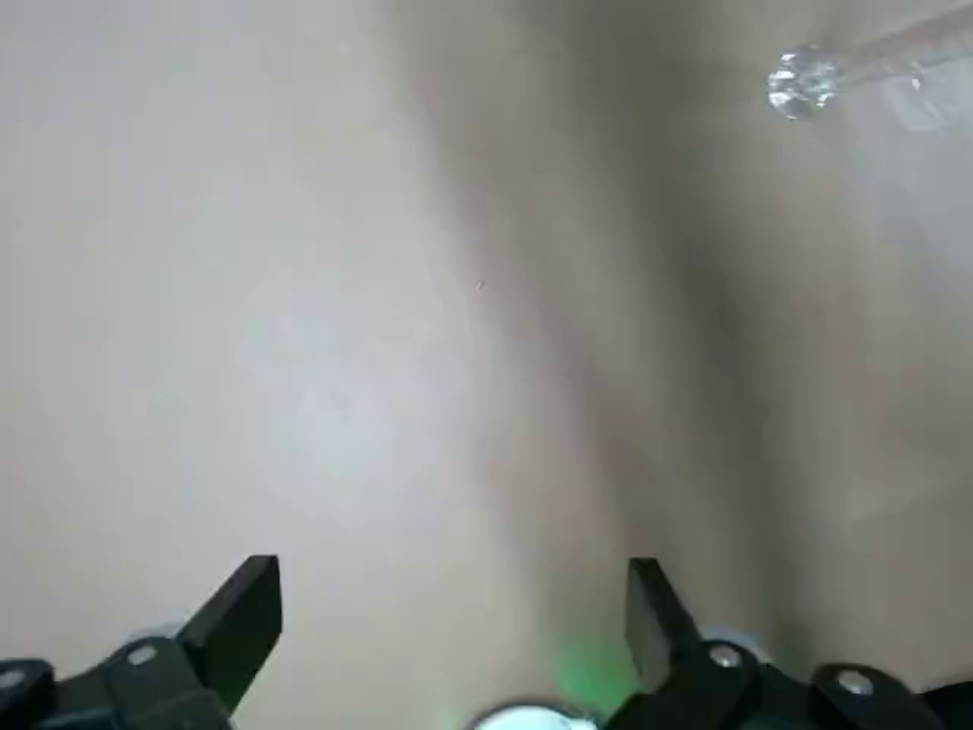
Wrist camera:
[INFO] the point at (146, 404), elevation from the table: 0.000 meters
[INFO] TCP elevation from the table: 0.396 meters
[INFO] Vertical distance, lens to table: 0.534 meters
